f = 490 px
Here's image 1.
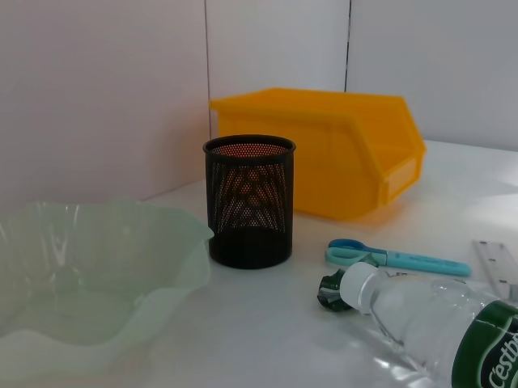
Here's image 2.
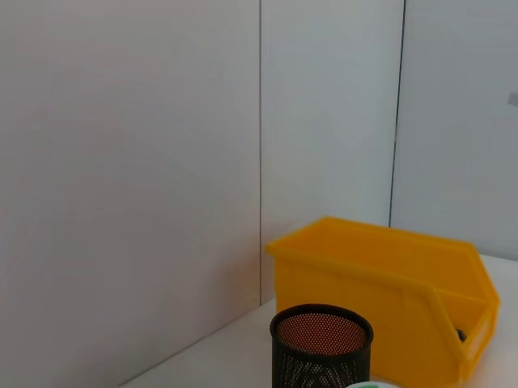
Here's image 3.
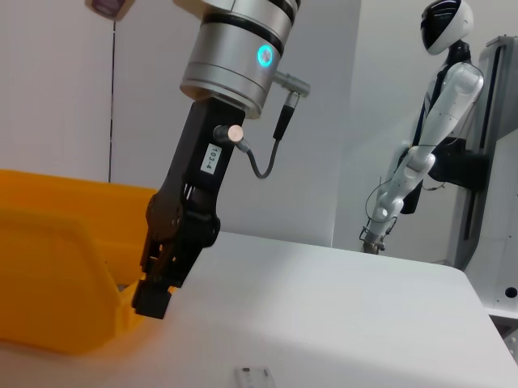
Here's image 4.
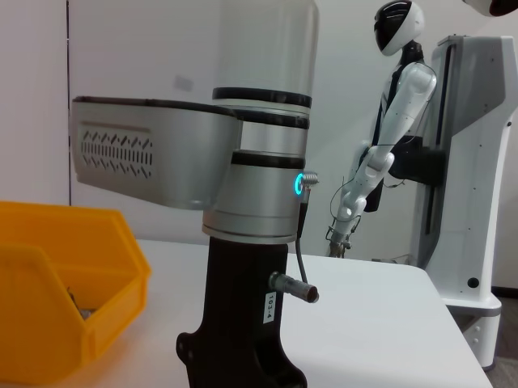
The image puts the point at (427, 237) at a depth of 2007mm.
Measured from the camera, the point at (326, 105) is 2364mm away.
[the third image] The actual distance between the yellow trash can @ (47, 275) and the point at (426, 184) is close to 2194mm.
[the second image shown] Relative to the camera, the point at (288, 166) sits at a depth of 640mm.
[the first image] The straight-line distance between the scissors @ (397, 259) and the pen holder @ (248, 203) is 139mm.
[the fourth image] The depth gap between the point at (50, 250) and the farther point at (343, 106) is 1853mm.
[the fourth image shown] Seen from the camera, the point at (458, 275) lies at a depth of 1938mm.
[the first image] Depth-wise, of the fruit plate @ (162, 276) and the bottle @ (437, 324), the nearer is the bottle.
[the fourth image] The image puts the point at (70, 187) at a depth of 862mm.
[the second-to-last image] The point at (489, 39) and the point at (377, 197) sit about 989mm from each other.
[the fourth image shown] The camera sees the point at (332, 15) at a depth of 2308mm.
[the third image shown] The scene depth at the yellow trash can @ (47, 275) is 376mm.
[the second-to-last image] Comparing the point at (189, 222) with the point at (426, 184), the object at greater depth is the point at (426, 184).
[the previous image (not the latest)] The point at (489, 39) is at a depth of 2293mm.
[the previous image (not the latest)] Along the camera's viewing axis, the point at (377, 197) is 1984mm out.
